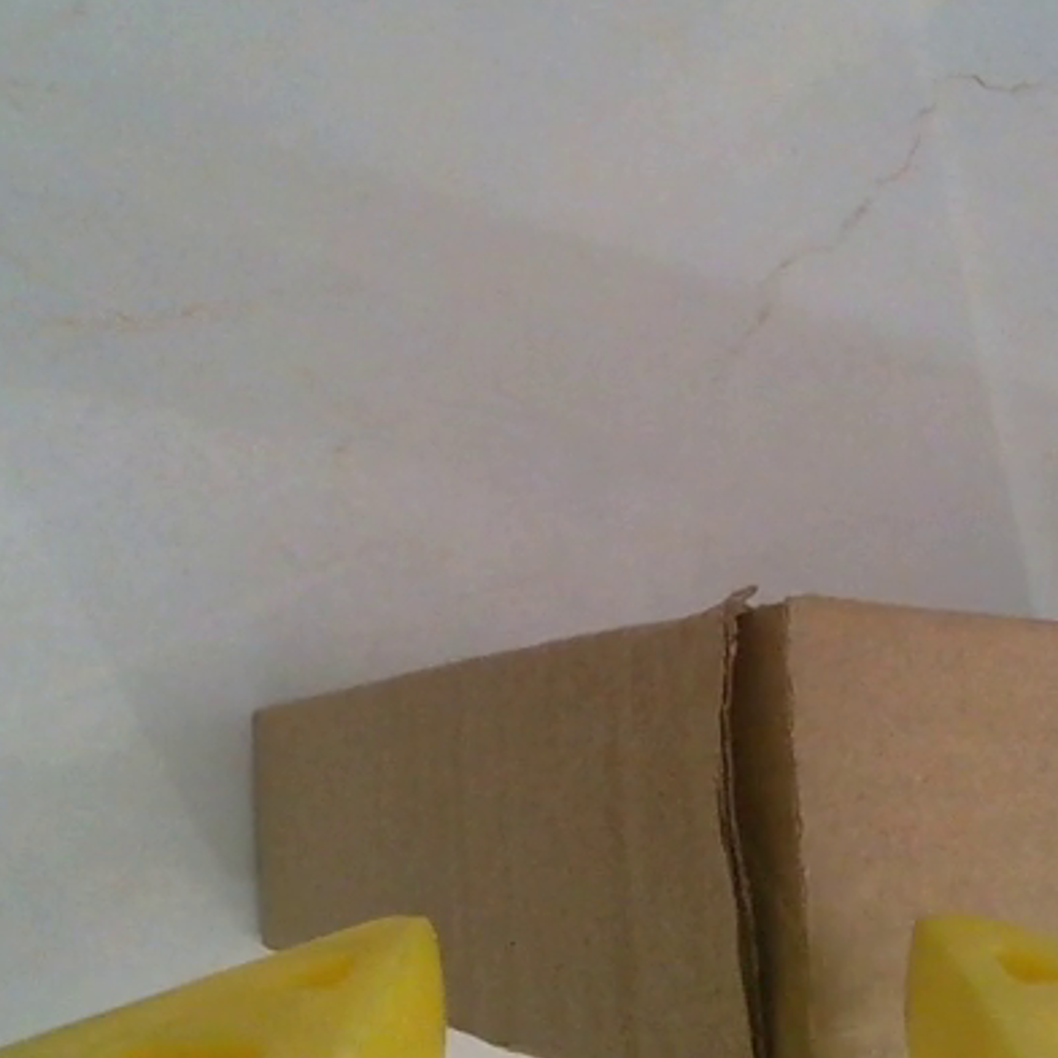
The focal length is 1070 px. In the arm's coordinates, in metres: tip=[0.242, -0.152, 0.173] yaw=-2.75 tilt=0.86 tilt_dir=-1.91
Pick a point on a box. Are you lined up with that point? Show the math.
Box: pixel (676, 838)
Spot straight below the gripper: (207, 839)
Offset right in the picture ≈ 0.008 m
Offset up in the picture ≈ 0.010 m
Picture right, in the arm's axes = (cos(yaw), sin(yaw)) = (cos(-2.75), sin(-2.75)) = (-0.924, -0.382)
Picture up, in the arm's axes = (-sin(yaw), cos(yaw)) = (0.382, -0.924)
Move = offset right · picture right + offset up · picture up = 0.008 · (-0.924, -0.382) + 0.010 · (0.382, -0.924) = (-0.004, -0.012) m
New position = tip + move = (0.242, -0.152) + (-0.004, -0.012) = (0.238, -0.164) m
Length of the move = √((-0.004)² + (-0.012)²) = 0.013 m
Lined up (within 0.02 m)? 0.013 < 0.02, so yes
